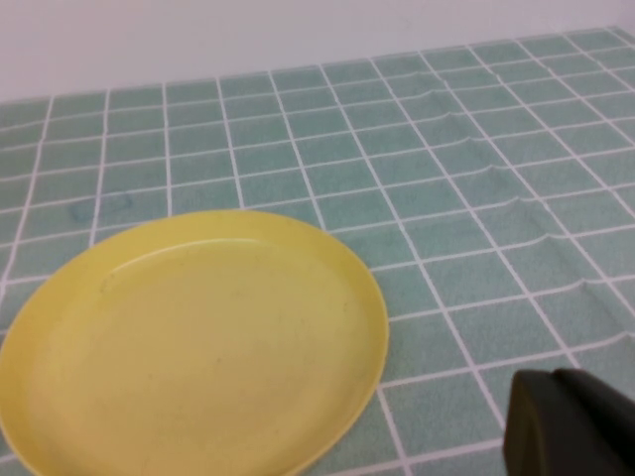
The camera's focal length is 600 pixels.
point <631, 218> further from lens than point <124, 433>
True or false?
true
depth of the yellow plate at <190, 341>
Around 0.336 metres.
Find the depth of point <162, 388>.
The depth is 0.314 metres.
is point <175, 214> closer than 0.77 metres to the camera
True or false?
true
